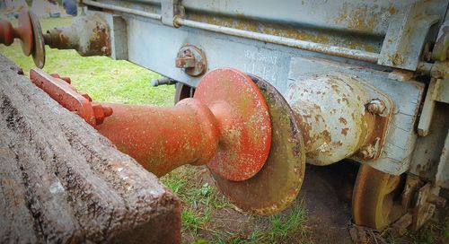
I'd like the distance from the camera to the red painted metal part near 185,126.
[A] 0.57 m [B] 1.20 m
B
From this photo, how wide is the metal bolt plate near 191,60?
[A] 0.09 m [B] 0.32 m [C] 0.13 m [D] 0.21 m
C
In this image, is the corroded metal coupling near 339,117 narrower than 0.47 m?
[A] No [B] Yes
B
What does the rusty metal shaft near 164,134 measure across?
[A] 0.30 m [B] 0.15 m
B
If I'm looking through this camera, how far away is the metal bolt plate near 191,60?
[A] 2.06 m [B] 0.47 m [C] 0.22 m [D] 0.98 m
A
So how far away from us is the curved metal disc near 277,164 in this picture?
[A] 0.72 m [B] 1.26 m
B
